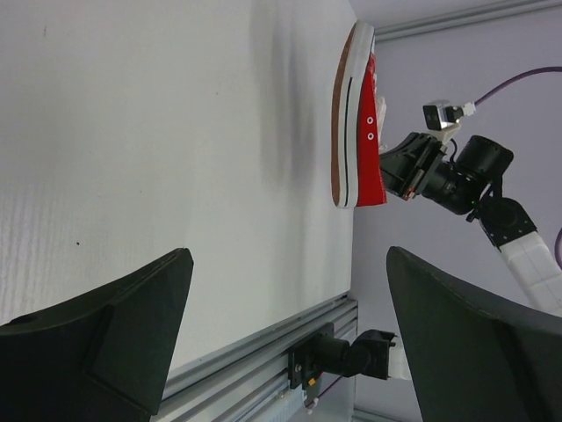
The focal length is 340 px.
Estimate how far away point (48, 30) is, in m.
0.229
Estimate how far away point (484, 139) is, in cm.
50.1
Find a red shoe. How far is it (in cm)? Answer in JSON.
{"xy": [357, 186], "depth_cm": 46.6}
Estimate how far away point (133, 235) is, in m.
0.295
